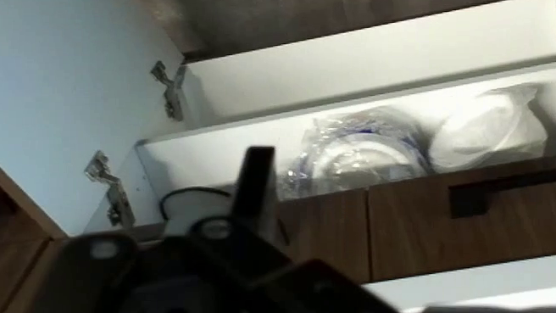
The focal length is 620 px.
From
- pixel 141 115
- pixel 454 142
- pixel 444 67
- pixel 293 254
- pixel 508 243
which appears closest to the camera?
pixel 508 243

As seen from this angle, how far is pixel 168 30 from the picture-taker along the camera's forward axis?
1.341 metres

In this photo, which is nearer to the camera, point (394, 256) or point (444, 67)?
point (394, 256)

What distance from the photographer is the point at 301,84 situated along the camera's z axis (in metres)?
1.218

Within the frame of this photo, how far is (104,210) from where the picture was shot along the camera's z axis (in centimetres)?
85.3

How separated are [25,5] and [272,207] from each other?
0.851 metres

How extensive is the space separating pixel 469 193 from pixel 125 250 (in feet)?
1.820

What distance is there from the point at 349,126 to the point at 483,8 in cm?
41.8

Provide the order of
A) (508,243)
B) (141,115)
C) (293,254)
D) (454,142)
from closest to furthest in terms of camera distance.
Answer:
(508,243) → (293,254) → (454,142) → (141,115)

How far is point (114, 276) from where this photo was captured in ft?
0.342

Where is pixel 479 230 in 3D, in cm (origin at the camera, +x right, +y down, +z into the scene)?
(19.2, 7.0, 58.7)

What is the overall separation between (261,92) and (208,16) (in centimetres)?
21.8

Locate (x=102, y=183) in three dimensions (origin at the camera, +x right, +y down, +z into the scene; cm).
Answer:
(-23.7, 3.5, 87.3)

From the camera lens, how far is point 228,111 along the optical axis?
1274mm

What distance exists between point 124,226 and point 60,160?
0.425 ft

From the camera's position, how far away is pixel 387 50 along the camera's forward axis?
116.0cm

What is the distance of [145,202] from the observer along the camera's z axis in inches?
37.24

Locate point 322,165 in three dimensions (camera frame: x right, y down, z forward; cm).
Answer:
(6.2, 1.2, 86.2)

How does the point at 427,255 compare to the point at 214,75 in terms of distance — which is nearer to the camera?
the point at 427,255

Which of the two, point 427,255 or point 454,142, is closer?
point 427,255

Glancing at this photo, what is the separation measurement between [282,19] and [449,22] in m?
0.360

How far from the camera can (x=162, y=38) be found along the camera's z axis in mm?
1222

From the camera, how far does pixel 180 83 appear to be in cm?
119.9
